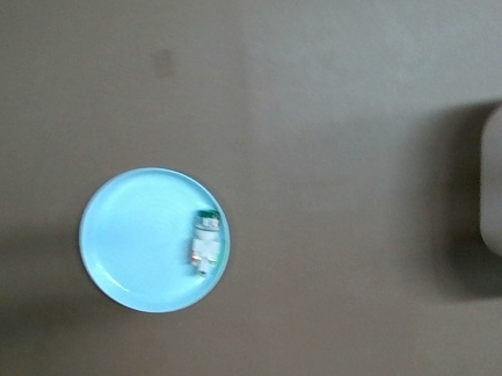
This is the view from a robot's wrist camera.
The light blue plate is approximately 19 centimetres in width.
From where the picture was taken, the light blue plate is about 57 centimetres away.
